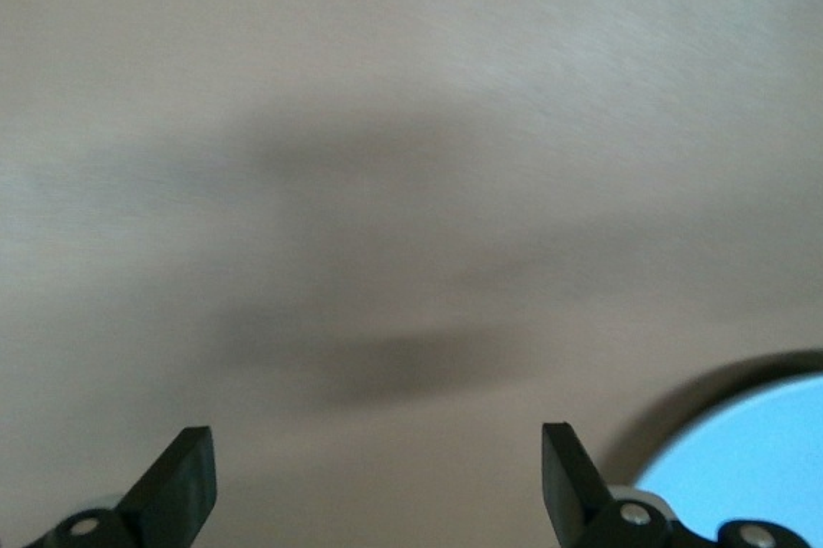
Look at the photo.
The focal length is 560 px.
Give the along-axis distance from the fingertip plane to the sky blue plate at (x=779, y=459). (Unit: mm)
67 millimetres
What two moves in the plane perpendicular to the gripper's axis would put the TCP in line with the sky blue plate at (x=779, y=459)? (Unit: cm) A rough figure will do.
right: 17 centimetres, down: 5 centimetres
